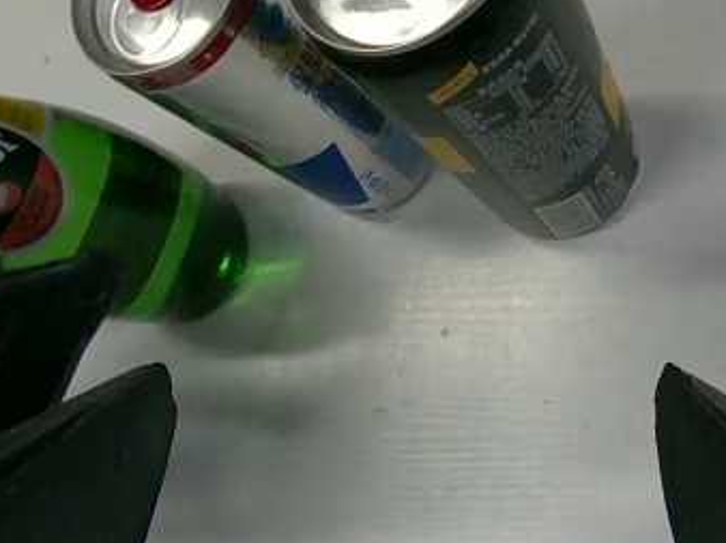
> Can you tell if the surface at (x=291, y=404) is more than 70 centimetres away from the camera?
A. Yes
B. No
B
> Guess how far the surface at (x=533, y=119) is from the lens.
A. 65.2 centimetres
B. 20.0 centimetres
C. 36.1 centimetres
B
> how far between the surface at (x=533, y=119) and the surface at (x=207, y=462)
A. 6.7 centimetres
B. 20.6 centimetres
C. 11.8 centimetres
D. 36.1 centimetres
B
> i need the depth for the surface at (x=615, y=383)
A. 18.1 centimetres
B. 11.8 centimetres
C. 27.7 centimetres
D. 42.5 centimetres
C
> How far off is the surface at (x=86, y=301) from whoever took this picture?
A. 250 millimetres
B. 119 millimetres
A
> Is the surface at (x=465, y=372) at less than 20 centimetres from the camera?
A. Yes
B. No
B
